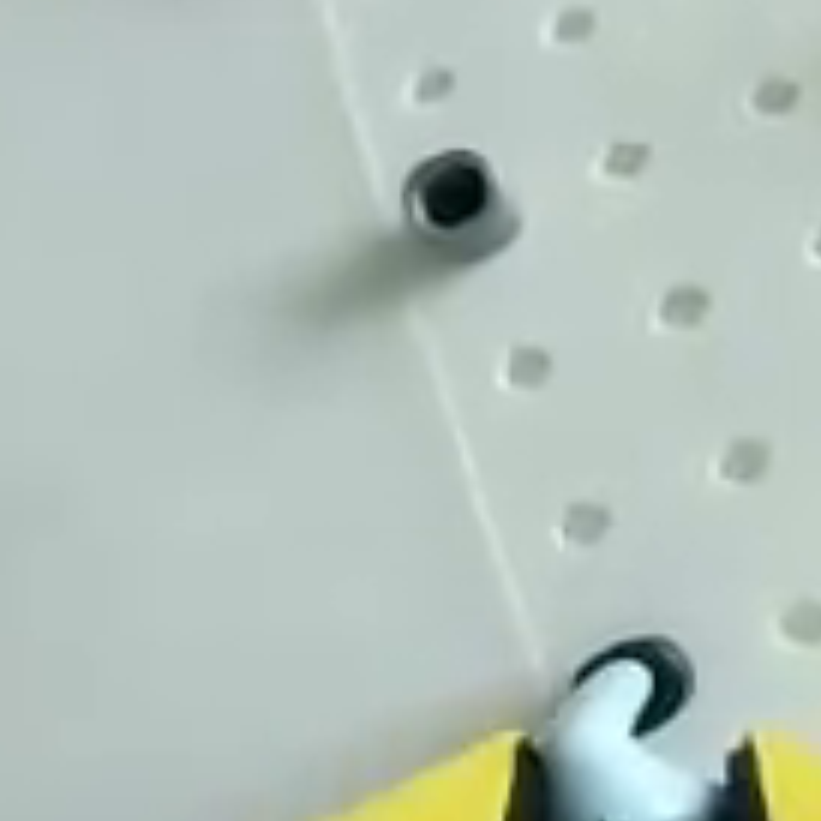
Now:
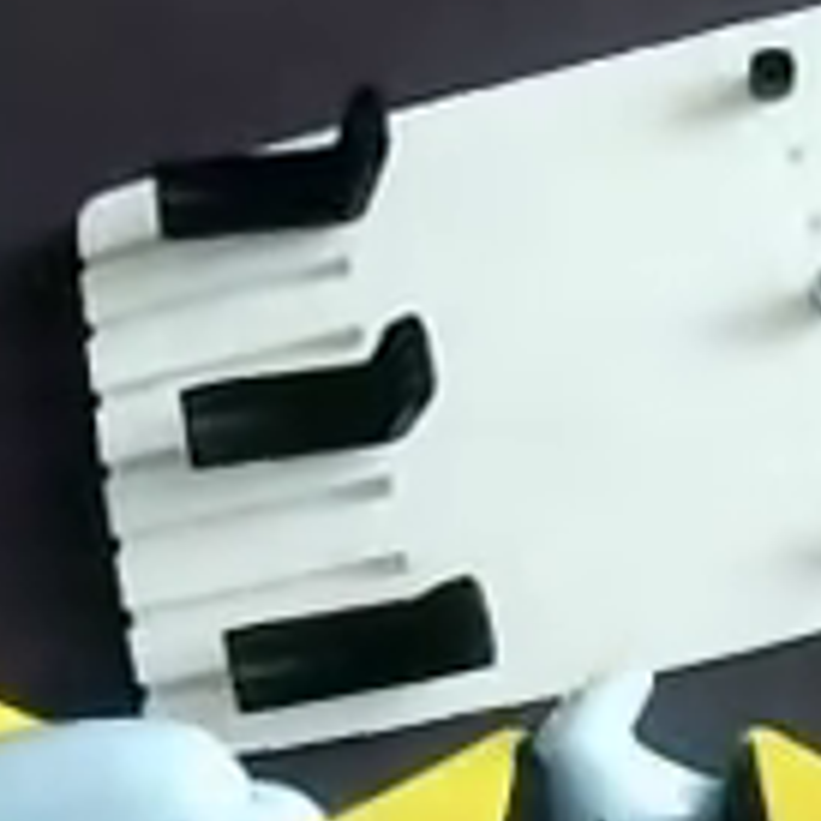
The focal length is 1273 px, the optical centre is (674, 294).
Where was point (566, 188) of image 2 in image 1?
[31, 106]
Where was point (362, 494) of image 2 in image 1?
out of view
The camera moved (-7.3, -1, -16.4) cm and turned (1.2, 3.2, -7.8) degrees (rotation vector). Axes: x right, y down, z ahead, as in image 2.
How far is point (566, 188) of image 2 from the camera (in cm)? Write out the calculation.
Same point in image 1: (31, 106)
Lens distortion: too large to triangulate
Depth by eye ≈ 33.0 cm
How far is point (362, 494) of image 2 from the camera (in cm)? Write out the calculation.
Same point in image 1: out of view, so can't triangulate
Depth by eye ≈ 31.0 cm
